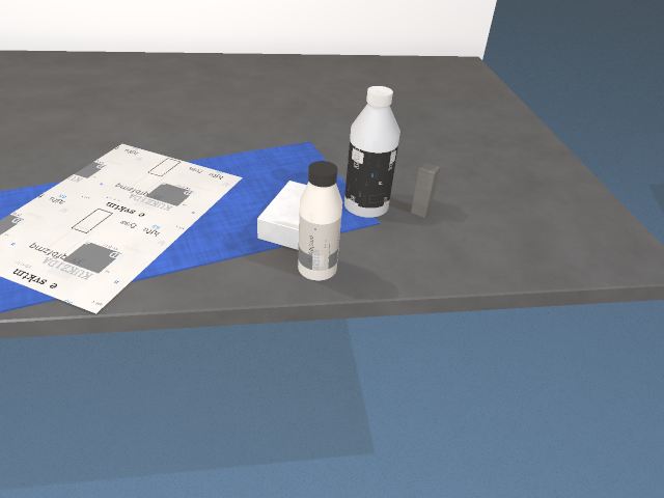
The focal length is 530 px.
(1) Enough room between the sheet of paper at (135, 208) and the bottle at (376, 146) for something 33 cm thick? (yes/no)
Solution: no
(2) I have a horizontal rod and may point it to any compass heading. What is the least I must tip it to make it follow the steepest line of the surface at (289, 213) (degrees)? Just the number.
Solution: 0
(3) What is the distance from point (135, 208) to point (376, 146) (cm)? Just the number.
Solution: 32
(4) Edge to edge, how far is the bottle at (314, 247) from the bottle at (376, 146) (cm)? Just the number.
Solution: 9
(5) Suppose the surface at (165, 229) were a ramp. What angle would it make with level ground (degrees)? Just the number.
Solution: 0
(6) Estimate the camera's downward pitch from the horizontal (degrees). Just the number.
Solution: 39
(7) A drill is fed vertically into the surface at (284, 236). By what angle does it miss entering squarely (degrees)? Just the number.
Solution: 90
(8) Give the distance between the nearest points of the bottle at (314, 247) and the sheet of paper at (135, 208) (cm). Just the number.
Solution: 15
